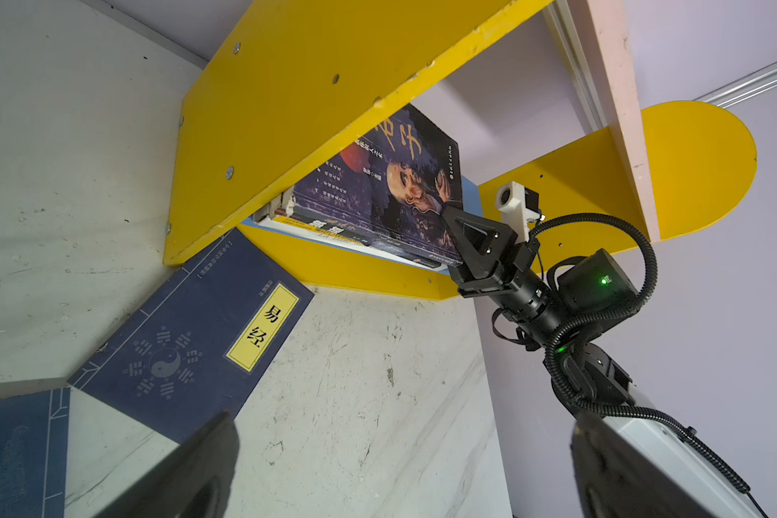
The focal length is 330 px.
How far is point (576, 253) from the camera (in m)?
0.565
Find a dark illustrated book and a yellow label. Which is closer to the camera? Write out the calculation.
Dark illustrated book: at (182, 365), depth ≈ 32.1 cm
Yellow label: at (257, 336), depth ≈ 37.5 cm
Compare the depths: 32.1 < 37.5
Answer: dark illustrated book
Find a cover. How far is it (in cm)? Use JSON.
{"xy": [379, 192], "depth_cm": 31.2}
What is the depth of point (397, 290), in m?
0.607
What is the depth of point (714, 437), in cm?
59.7
